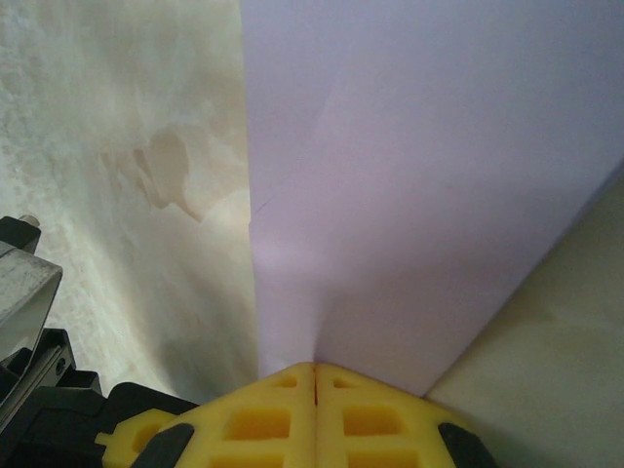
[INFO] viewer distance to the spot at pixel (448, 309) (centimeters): 6.4
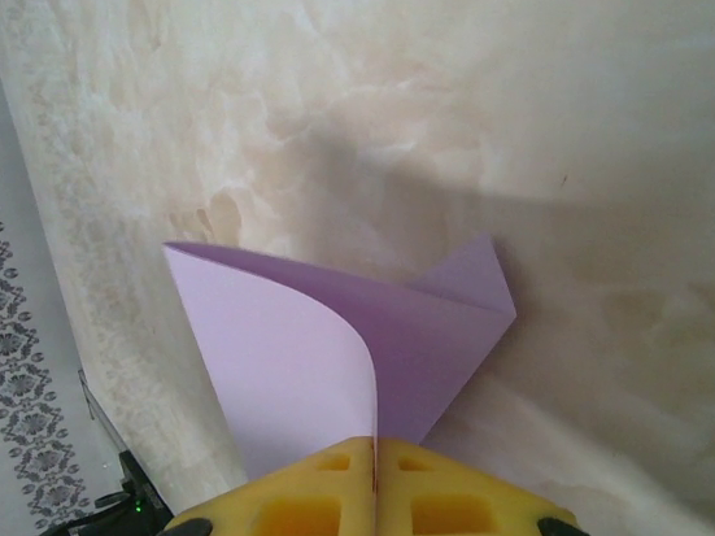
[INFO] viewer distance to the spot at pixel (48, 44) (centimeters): 34.3
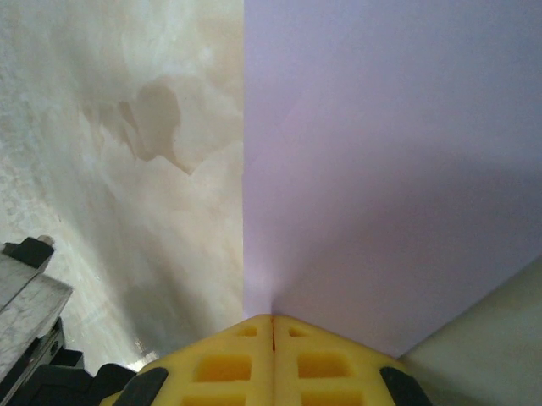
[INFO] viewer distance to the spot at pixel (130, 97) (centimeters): 11.5
